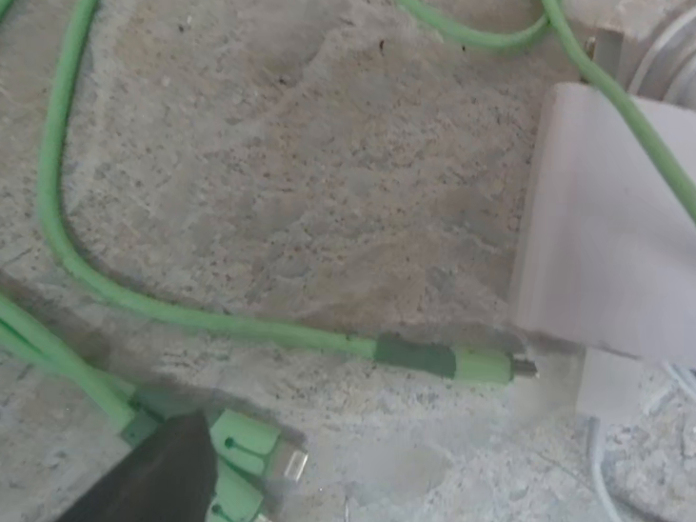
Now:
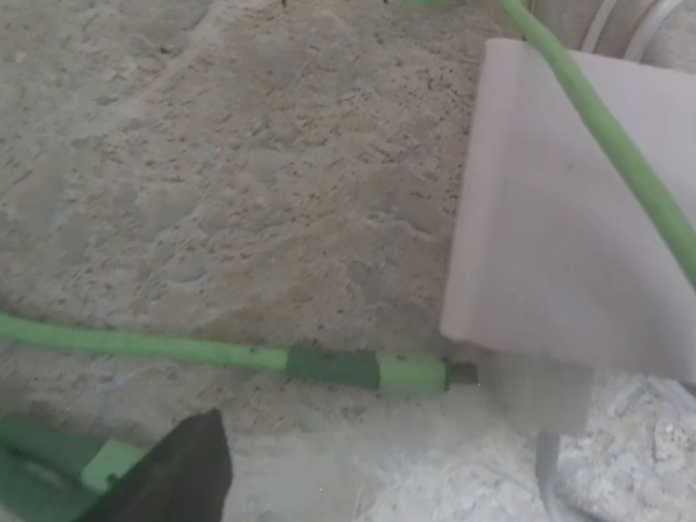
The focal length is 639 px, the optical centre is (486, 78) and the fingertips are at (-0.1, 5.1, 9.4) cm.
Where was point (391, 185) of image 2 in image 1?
[464, 203]
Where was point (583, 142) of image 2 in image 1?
[641, 165]
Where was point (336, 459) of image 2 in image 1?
[412, 439]
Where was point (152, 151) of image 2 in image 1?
[269, 165]
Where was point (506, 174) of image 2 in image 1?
[571, 192]
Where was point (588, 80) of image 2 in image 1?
[644, 114]
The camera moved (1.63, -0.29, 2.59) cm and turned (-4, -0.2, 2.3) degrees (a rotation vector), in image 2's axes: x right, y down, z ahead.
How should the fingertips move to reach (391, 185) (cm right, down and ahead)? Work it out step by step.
Match in image 1: (464, 203)
Lens distortion: small
Without the rotation = (464, 203) rotated by (4, 0.2, -2.3) degrees = (471, 158)
Disparity in x = 471 - 391 = 80 px
Pixels from centre = 471 - 486 = -15 px
Depth = (focal length * move right - pixels from centre * move ahead) / disparity = (639 * 1.63 - (-15) * 2.59) / 80 = (1041.57 - (-38.85)) / 80 = 1080.42 / 80 = 13.5 cm
Right of the camera: about -2.0 cm
Down from the camera: about 2.1 cm
From the fingertips = (right, down, depth) - fingertips = (-2.0, 2.1, 13.5) - (-0.1, 5.1, 9.4) = (-1.9, -3.0, 4.1) cm
Would the fingertips close on that exact spot? no
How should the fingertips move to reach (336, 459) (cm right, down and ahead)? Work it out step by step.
Match in image 1: (412, 439)
Lens distortion: small
Without the rotation = (412, 439) rotated by (4, 0.2, -2.3) degrees = (430, 385)
Disparity in x = 430 - 336 = 94 px
Pixels from centre = 430 - 486 = -56 px
Depth = (focal length * move right - pixels from centre * move ahead) / disparity = (639 * 1.63 - (-56) * 2.59) / 94 = (1041.57 - (-145.04)) / 94 = 1186.61 / 94 = 12.6 cm
Right of the camera: about -2.9 cm
Down from the camera: about 7.0 cm
From the fingertips = (right, down, depth) - fingertips = (-2.9, 7.0, 12.6) - (-0.1, 5.1, 9.4) = (-2.8, 1.9, 3.2) cm
Would the fingertips close on that exact spot? no
